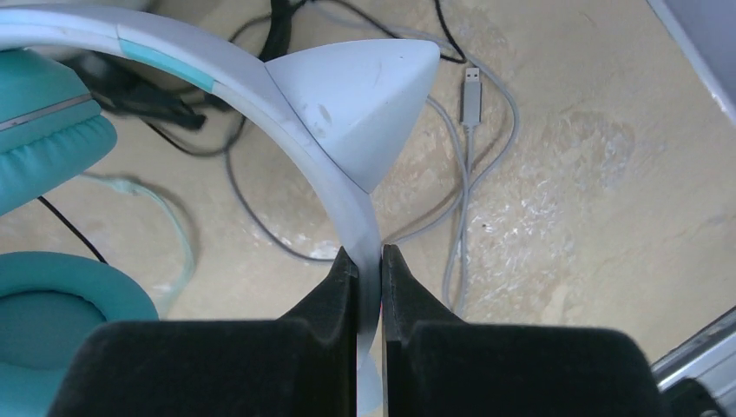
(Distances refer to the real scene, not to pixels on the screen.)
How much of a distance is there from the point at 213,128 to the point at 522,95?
0.885 ft

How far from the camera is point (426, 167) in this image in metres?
0.331

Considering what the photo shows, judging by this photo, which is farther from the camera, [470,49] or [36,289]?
[470,49]

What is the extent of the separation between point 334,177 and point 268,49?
22.5cm

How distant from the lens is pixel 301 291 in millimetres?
350

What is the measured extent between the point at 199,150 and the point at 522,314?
32.9cm

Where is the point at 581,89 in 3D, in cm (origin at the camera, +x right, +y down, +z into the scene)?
(17.7, -10.7, 32.0)

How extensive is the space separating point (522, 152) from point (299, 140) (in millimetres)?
274

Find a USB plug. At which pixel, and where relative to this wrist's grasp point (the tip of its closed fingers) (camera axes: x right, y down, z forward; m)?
[473, 97], offset (0.084, -0.113, 0.164)

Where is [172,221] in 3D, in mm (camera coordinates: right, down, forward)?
(-184, 6, 341)

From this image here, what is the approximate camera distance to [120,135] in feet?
1.085

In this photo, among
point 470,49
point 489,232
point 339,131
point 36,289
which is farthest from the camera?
point 489,232

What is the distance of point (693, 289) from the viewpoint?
34.4 cm

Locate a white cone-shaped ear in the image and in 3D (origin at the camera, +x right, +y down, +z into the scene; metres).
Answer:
(364, 91), at (-0.003, -0.035, 0.106)

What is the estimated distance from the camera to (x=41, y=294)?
6.26 inches

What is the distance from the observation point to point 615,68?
0.317 meters

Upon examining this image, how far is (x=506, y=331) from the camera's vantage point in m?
0.034

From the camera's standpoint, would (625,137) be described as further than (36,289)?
Yes

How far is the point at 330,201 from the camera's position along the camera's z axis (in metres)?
0.111
